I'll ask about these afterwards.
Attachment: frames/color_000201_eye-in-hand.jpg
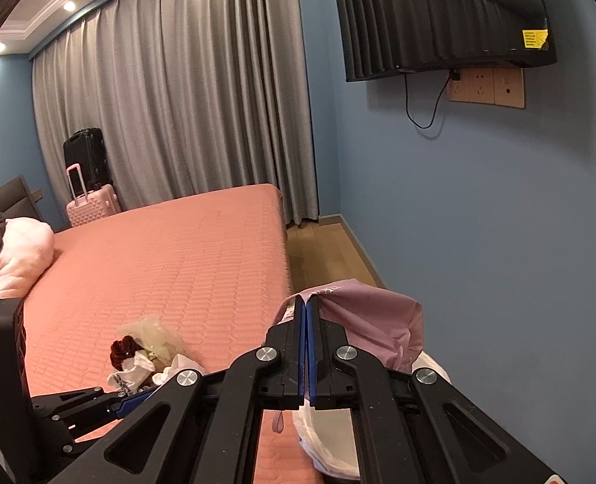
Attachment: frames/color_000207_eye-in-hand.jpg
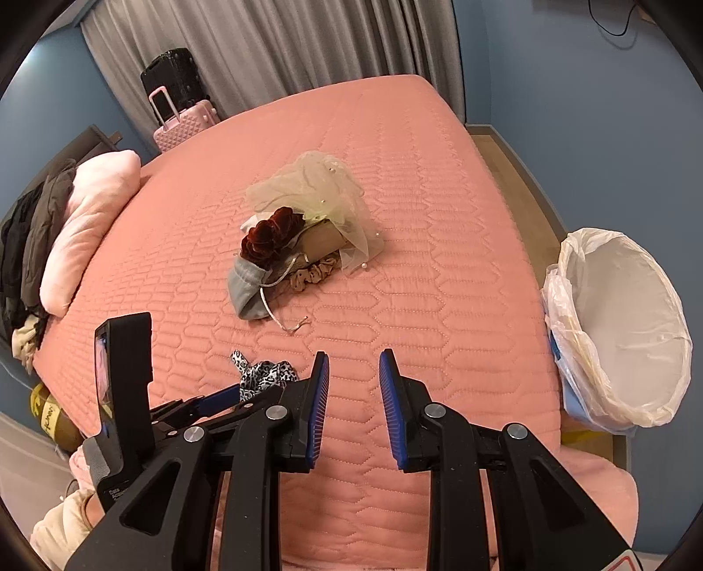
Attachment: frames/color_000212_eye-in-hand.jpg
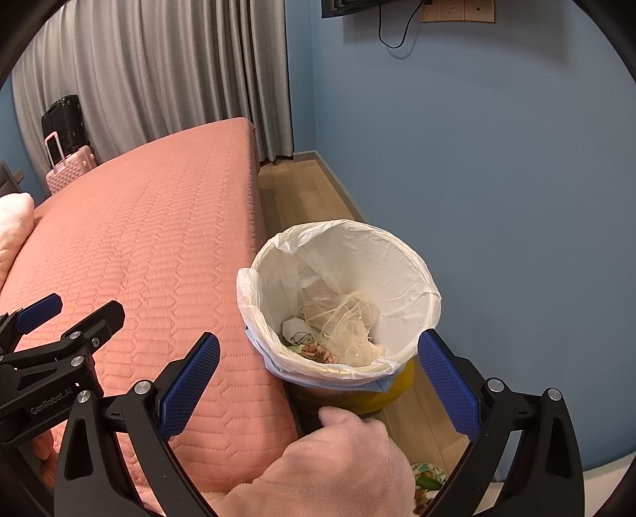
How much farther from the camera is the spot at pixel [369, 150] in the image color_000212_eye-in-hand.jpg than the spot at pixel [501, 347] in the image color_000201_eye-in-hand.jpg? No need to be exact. 480 mm
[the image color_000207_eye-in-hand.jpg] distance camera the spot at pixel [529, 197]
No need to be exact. 988 mm
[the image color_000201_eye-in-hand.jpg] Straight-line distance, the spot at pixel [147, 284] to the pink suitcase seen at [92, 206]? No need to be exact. 1362 mm
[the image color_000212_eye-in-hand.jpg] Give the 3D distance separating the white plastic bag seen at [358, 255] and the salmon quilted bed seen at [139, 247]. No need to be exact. 418 mm
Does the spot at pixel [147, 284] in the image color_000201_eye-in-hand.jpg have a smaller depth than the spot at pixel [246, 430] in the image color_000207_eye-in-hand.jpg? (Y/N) N
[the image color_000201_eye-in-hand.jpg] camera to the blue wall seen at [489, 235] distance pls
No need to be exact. 469 mm
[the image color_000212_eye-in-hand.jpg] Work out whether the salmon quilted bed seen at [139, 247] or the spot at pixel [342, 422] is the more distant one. the salmon quilted bed seen at [139, 247]
